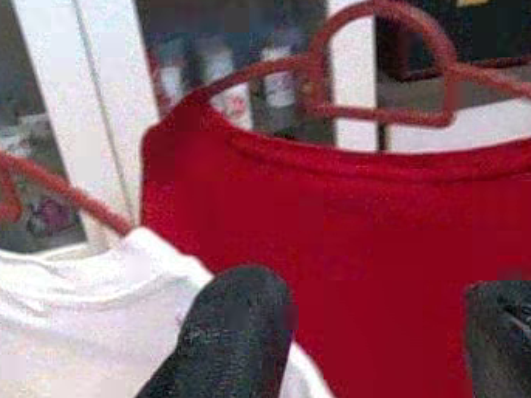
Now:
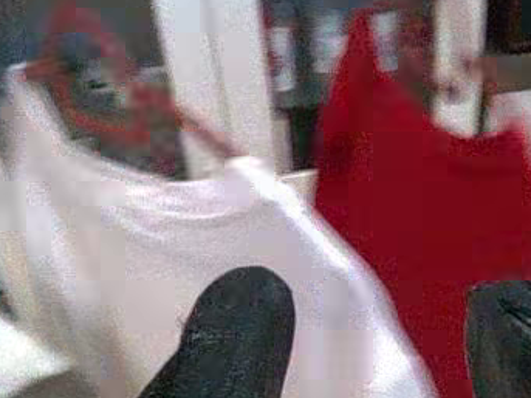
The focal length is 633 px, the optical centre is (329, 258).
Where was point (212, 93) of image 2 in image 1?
[99, 141]
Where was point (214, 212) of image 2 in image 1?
[114, 292]
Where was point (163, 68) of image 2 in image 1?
[42, 116]
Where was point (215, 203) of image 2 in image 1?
[115, 283]
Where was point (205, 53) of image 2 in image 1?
[88, 99]
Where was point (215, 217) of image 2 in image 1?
[116, 298]
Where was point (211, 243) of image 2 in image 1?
[113, 328]
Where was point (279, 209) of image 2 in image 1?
[192, 285]
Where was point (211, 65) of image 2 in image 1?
[95, 112]
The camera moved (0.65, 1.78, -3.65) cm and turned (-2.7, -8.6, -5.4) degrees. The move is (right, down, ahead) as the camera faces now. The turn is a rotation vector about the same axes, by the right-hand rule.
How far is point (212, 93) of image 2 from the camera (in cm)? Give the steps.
Match in image 1: (99, 141)
Lens distortion: small
Corrected for the turn = (99, 141) rotated by (2.7, 8.6, 5.4) degrees = (213, 99)
Parallax in y = 99 − 93 = 6 px, too small to triangulate
Depth ≈ 86.1 cm
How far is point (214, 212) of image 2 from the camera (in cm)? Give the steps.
Match in image 1: (114, 292)
Lens distortion: small
Corrected for the turn = (114, 292) rotated by (2.7, 8.6, 5.4) degrees = (215, 246)
Parallax in y = 246 − 212 = 34 px
Pixels from centre = 246 − 258 = -12 px
Depth = (focal length × move down − pixels from centre × move ahead) ÷ parallax = (633 × 1.78 − (-12) × (-3.65)) ÷ 34 = (1126.74 − 43.8) ÷ 34 = 1082.94 ÷ 34 = 31.9 cm
